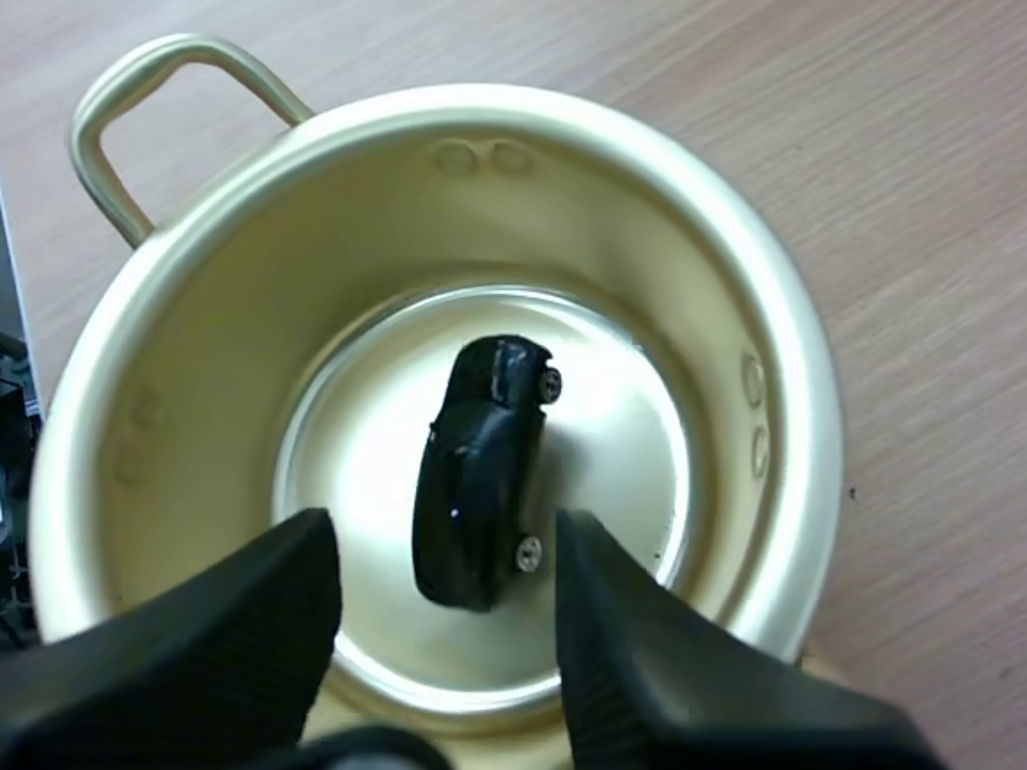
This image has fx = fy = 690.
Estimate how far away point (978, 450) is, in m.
0.18
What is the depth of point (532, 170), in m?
0.17
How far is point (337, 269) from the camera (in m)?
0.19
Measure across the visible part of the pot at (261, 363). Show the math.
True span ≈ 16.3 cm
Edges: (72, 360), (840, 480)
Span in pixels = √((840 − 72)² + (480 − 360)²) = 777 px
